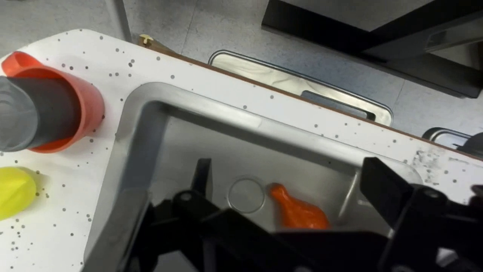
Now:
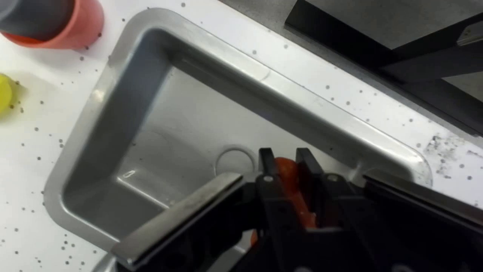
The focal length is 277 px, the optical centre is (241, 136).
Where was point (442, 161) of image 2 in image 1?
[428, 171]
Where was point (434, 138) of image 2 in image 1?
[417, 153]
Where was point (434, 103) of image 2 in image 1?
[419, 74]
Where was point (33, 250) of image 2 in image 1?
out of view
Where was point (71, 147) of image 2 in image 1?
[99, 219]
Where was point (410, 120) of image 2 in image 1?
[394, 141]
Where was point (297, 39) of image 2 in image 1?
[277, 37]
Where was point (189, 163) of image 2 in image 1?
hidden
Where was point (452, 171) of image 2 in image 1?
[439, 178]
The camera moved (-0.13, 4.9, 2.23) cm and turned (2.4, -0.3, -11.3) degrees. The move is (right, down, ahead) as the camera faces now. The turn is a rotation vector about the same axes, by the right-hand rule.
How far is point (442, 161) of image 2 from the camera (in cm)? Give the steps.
Match in image 1: (428, 171)
Lens distortion: small
Without the rotation = (428, 171) rotated by (-2.4, 0.3, 11.3) degrees = (420, 220)
Parallax in y = 220 - 161 = 59 px
Pixels from centre = 220 - 136 = 84 px
Depth = (focal length * move down - pixels from centre * move ahead) / parallax = (277 * 4.9 - 84 * 2.23) / 59 = (1357.3 - 187.32) / 59 = 1169.98 / 59 = 19.8 cm
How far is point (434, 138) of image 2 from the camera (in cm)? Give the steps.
Match in image 1: (417, 153)
Lens distortion: small
Without the rotation = (417, 153) rotated by (-2.4, 0.3, 11.3) degrees = (412, 199)
Parallax in y = 199 - 138 = 61 px
Pixels from centre = 199 - 136 = 63 px
Depth = (focal length * move down - pixels from centre * move ahead) / parallax = (277 * 4.9 - 63 * 2.23) / 61 = (1357.3 - 140.49) / 61 = 1216.81 / 61 = 19.9 cm
